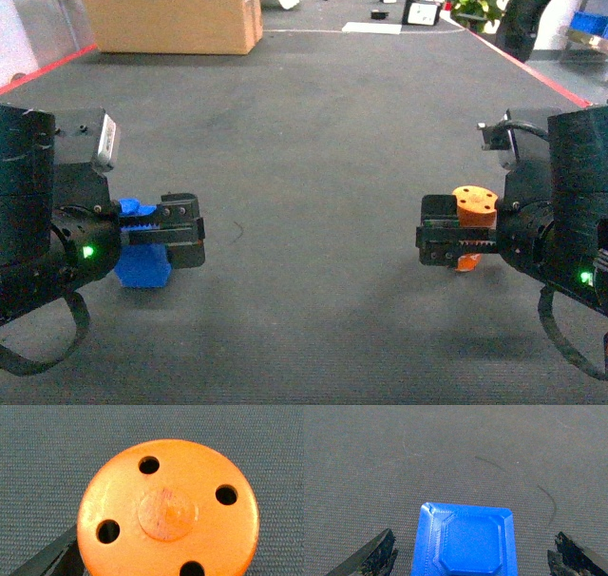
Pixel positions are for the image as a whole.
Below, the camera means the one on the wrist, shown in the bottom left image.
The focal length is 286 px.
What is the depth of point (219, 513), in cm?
7.4
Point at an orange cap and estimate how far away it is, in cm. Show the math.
Position in the image: (168, 534)
Edge pixels: (77, 527), (258, 527)
Apparent size = 258 − 77 = 181 px
True size ≈ 4.7 cm
Distance from the camera = focal length × true size ÷ apparent size = 286 × 4.7 ÷ 181 = 7.4 cm
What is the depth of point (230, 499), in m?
0.080
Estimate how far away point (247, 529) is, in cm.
7.3
